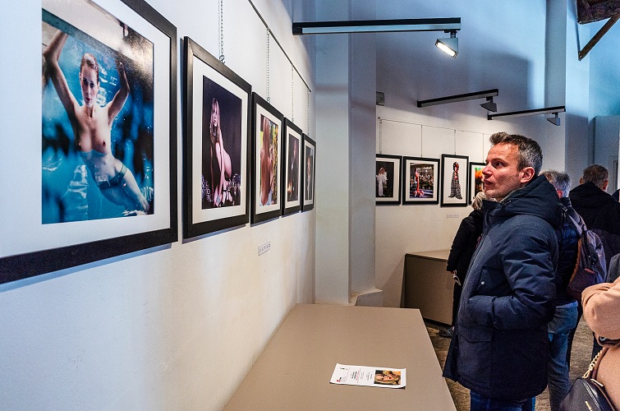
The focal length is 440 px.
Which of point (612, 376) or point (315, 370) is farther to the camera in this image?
point (315, 370)

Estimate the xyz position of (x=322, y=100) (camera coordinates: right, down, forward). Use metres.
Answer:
(0.13, -1.07, 4.53)

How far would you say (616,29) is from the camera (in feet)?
31.4

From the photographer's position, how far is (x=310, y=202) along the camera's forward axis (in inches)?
160

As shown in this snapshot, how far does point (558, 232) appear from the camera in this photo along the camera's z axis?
2562 millimetres

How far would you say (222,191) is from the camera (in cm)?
171

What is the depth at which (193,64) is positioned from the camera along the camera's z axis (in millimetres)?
1392

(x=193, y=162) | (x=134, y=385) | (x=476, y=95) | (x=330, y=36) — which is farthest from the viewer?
(x=476, y=95)

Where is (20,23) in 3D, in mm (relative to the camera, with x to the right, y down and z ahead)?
(-470, -296, 721)

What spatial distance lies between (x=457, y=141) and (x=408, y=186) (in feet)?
4.38

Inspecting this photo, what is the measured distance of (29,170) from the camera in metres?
0.75

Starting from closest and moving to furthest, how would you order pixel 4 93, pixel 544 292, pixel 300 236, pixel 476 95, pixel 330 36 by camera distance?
pixel 4 93 < pixel 544 292 < pixel 300 236 < pixel 330 36 < pixel 476 95

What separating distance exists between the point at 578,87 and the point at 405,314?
7.46 meters

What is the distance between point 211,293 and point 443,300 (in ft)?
15.4

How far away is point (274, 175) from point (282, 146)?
0.92ft

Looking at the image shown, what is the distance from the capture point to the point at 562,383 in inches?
118

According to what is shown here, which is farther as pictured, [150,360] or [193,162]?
[193,162]

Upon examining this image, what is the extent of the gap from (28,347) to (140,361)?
0.42 metres

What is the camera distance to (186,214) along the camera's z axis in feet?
4.55

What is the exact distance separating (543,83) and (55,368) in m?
9.44

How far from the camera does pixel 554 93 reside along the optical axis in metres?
8.32

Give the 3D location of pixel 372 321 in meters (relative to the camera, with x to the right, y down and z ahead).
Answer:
(0.44, 0.83, 3.15)

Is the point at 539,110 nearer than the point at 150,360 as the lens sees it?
No
